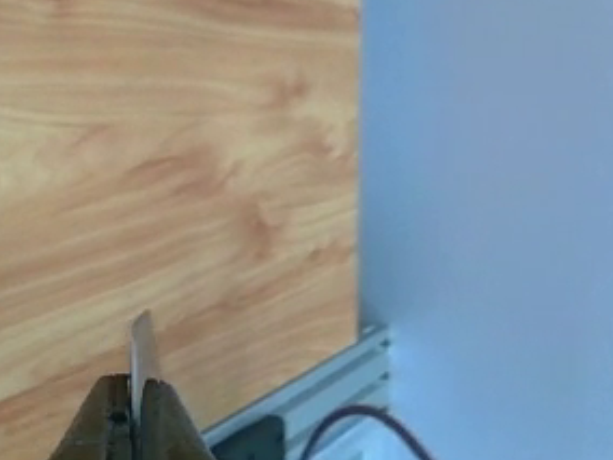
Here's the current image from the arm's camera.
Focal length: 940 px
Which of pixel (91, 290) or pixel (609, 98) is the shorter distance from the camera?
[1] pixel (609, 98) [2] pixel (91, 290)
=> 2
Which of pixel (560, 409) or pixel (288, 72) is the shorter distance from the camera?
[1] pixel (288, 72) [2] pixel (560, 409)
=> 1
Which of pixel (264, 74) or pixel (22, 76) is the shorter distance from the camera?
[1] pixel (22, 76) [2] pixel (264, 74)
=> 1
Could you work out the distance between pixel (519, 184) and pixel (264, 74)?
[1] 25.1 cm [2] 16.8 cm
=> 1
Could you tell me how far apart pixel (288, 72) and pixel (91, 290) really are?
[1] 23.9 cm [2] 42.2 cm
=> 1
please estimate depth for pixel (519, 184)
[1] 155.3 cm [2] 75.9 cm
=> 2
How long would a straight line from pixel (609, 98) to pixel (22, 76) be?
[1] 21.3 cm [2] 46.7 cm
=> 2
